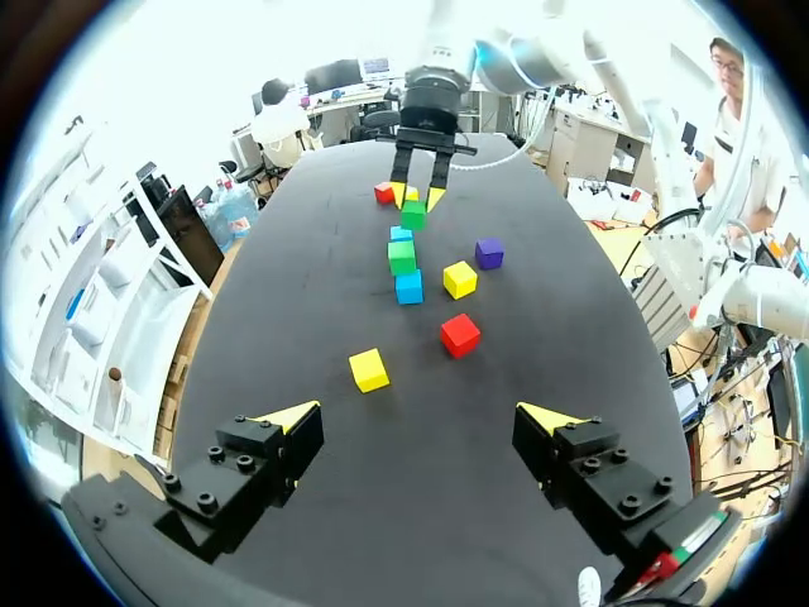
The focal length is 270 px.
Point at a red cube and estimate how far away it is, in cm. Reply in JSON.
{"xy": [459, 331], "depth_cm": 27.0}
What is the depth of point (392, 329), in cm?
31.2
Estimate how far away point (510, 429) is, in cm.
23.3
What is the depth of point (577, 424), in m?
0.071
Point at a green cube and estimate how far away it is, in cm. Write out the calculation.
Pixel: (400, 252)
Endpoints: (399, 242), (404, 273)
Apparent size = sqrt((404 - 399)^2 + (273 - 242)^2) = 31 px
Actual size: about 3.8 cm
Depth = focal length * actual size / apparent size = 270 * 3.8 / 31 = 33.1 cm
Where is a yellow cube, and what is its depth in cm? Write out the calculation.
Pixel: (367, 366)
Endpoints: (362, 353), (375, 388)
Apparent size = sqrt((375 - 362)^2 + (388 - 353)^2) = 37 px
Actual size: about 3.7 cm
Depth = focal length * actual size / apparent size = 270 * 3.7 / 37 = 27.0 cm
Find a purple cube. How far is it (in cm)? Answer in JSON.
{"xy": [489, 247], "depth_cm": 34.4}
